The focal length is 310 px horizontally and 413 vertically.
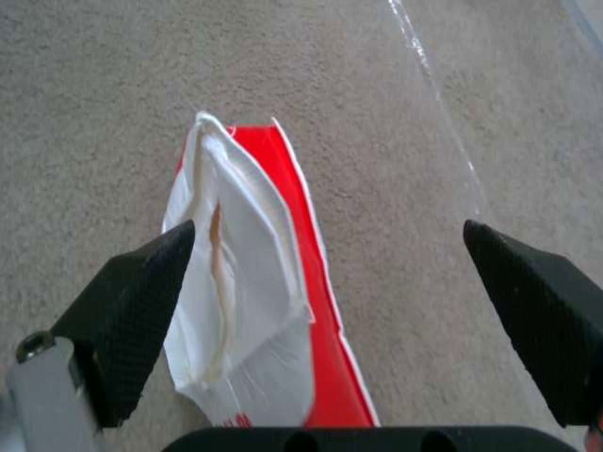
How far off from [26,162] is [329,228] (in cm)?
16.7

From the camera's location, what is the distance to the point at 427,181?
241 mm

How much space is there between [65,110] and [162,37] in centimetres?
6.9

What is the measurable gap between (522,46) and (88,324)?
1.559 feet

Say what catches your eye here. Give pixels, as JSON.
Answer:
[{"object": "flattened cup", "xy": [252, 295]}]

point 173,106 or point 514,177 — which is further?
point 514,177

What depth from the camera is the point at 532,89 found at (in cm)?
34.7

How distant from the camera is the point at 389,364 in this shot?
0.19 metres

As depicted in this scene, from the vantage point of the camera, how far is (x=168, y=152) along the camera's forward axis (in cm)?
18.2

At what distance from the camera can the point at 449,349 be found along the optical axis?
0.662 ft

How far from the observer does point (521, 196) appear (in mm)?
275

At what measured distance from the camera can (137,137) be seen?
0.18 metres

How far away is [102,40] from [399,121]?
21.4 cm

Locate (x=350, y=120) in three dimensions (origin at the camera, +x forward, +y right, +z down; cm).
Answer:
(23.6, 3.7, -6.0)

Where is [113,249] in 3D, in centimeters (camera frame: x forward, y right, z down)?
(15.7, -9.7, 1.0)

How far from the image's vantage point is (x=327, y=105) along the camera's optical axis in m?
0.23

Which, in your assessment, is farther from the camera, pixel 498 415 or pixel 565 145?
pixel 565 145
